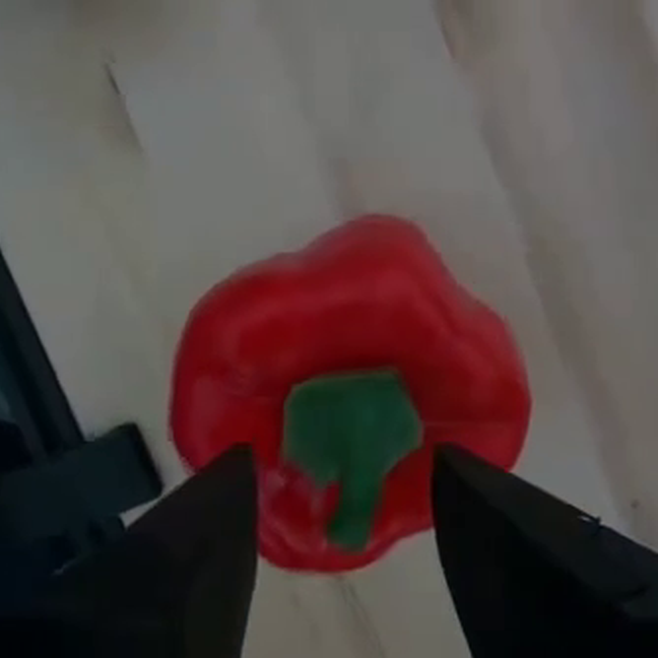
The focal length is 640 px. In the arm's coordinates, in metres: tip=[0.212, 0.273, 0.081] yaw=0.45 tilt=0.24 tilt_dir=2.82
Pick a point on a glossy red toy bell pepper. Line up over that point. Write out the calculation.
Glossy red toy bell pepper: pixel (347, 385)
Spot straight below the gripper: (353, 456)
Error right in the picture ≈ -0.001 m
Error up in the picture ≈ 0.012 m
Picture right, in the arm's axes = (cos(yaw), sin(yaw)) = (cos(0.45), sin(0.45)) = (0.900, 0.435)
Picture up, in the arm's axes = (-sin(yaw), cos(yaw)) = (-0.435, 0.900)
Move = error right × picture right + error up × picture up = -0.001 × (0.900, 0.435) + 0.012 × (-0.435, 0.900) = (-0.006, 0.010) m
Target = tip + move = (0.212, 0.273) + (-0.006, 0.010) = (0.206, 0.283) m
Distance to move = √((-0.006)² + 0.010²) = 0.012 m
Already lined up (within 0.02 m)? 0.012 < 0.02, so yes
